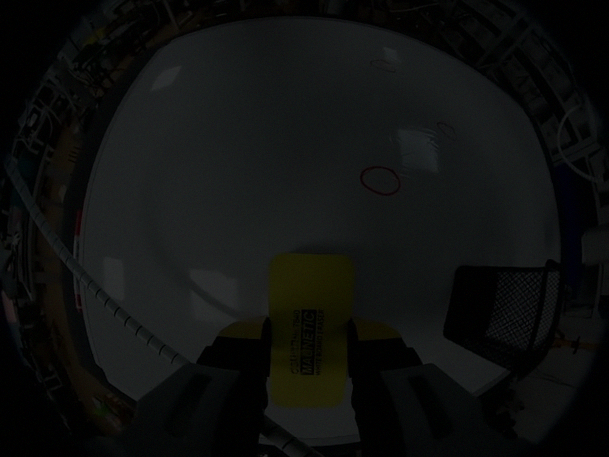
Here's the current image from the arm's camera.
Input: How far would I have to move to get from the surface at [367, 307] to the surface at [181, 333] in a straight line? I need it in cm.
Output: Just about 15.6cm.
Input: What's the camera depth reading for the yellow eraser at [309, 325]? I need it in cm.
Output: I'd estimate 9.7cm.
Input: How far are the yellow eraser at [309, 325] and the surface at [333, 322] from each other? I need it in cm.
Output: Looks like 1.3cm.
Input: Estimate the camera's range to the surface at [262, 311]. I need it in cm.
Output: About 13.5cm.
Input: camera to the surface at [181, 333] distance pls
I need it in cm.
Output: 12.9cm.
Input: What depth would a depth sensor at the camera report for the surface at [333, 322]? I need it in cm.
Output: It's about 9.8cm away.
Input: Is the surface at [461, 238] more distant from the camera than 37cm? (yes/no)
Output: No.
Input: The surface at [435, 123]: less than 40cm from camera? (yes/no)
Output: Yes.
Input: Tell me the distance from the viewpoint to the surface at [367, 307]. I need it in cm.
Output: I'd estimate 13.9cm.
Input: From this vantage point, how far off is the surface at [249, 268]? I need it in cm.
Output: Its depth is about 13.9cm.
